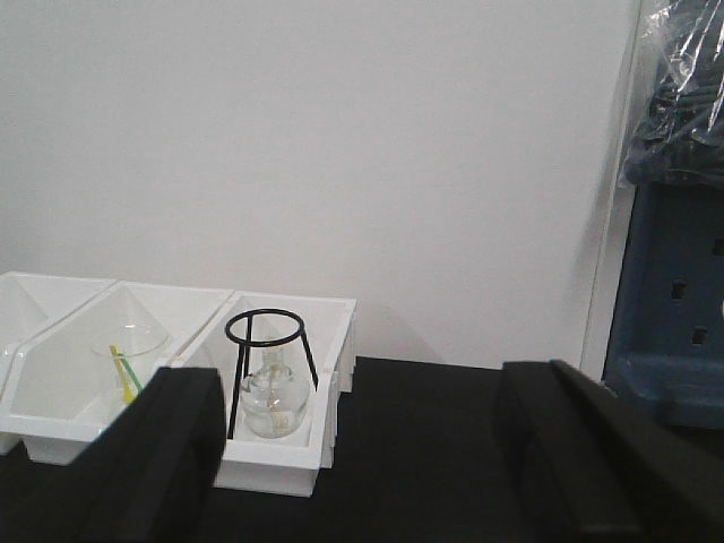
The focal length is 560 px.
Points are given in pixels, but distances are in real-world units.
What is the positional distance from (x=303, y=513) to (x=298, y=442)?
96 mm

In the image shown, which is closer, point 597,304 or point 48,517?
point 48,517

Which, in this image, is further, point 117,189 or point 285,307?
point 117,189

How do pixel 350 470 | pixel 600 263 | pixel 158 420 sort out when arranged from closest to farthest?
pixel 158 420
pixel 350 470
pixel 600 263

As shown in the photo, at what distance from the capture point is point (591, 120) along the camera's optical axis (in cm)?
64.4

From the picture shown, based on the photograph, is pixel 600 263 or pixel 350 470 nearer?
pixel 350 470

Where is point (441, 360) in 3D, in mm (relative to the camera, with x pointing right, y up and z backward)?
(111, -144, -774)

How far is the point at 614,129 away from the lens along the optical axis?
2.109ft

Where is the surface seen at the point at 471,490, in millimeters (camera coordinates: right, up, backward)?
(106, -228, -547)

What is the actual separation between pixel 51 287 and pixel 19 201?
0.455 ft

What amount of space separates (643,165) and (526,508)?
0.550 m

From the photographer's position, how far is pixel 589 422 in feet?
0.295

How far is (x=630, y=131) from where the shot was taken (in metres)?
0.630

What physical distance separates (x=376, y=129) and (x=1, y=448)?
21.01 inches

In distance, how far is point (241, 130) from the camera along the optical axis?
2.324 feet

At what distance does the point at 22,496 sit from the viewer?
52.4 centimetres

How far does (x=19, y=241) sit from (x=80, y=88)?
252mm

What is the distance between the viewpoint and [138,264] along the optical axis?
2.609 ft

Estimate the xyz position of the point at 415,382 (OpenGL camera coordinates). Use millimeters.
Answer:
(70, -164, -725)

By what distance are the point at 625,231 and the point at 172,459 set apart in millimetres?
677

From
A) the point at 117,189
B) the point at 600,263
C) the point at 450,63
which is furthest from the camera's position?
the point at 117,189

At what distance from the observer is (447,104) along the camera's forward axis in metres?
0.661

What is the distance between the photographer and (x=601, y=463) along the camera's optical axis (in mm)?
83
